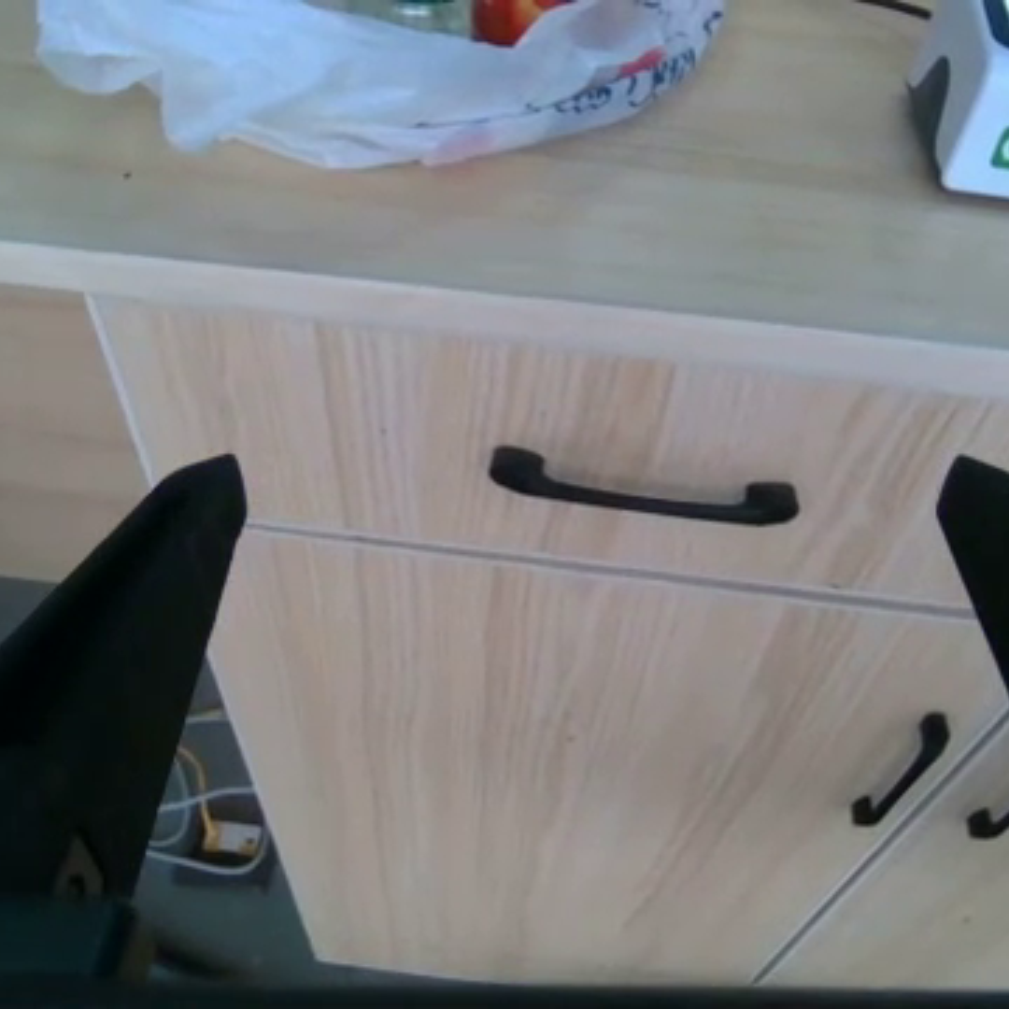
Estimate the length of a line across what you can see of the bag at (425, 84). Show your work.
Real size ≈ 24.1 cm
Edges: (68, 84), (674, 84)
Size in pixels = 674 - 68 = 606 px
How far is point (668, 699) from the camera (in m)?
0.501
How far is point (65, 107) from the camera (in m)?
0.398
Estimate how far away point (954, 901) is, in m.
0.666
